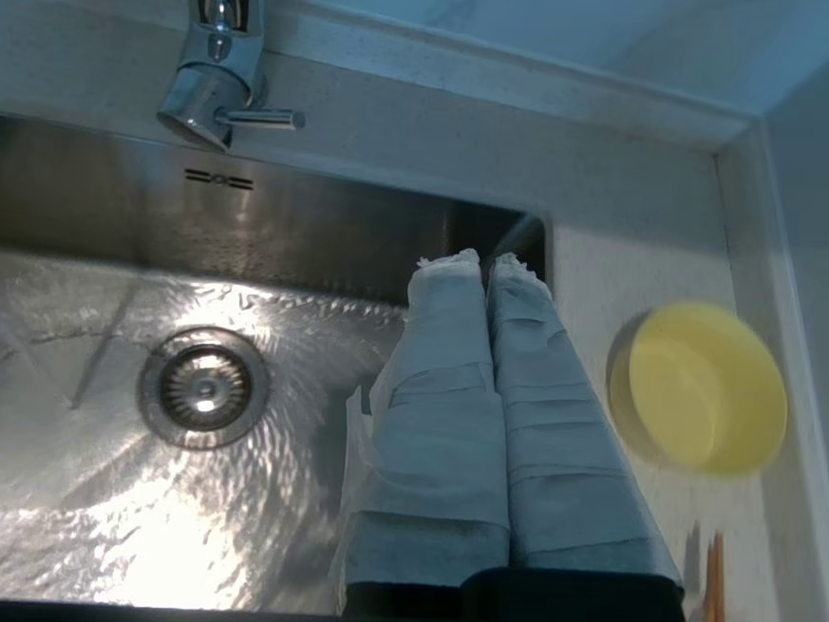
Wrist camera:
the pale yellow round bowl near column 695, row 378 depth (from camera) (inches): 18.3
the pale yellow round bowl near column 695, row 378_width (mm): 130
